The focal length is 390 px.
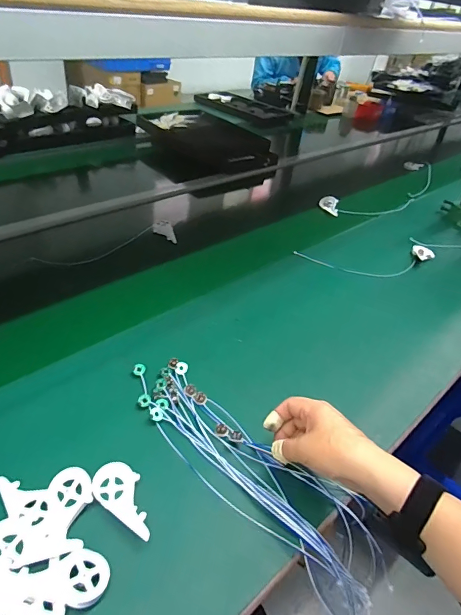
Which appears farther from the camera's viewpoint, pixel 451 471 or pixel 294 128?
pixel 294 128

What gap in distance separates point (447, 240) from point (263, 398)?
0.685 metres

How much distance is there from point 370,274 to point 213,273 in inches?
13.65

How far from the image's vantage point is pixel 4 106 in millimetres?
1154

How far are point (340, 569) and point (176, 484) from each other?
0.197 m

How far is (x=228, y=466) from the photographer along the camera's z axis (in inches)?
19.18

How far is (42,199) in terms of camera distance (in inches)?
52.30

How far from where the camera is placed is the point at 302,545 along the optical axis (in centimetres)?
44.1

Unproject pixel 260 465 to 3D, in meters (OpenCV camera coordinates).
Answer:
(0.035, 0.191, 0.496)

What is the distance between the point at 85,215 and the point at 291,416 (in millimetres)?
749

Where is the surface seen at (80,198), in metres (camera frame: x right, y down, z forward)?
(-0.564, -0.410, 1.423)

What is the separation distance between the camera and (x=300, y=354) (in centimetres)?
69.3

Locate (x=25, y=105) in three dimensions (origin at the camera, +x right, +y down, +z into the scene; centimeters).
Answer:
(-64.7, -63.7, 116.8)

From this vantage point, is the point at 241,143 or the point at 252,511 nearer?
the point at 252,511

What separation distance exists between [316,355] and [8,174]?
1.123 meters

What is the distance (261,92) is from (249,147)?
2.670 feet

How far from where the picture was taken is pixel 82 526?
0.414 m

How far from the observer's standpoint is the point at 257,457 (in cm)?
50.5

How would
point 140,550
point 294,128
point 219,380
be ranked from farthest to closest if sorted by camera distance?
point 294,128 → point 219,380 → point 140,550

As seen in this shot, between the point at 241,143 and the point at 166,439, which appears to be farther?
the point at 241,143

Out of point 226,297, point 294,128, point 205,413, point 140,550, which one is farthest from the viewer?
point 294,128

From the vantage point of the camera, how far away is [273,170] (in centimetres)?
128.1

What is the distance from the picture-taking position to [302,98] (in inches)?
74.66
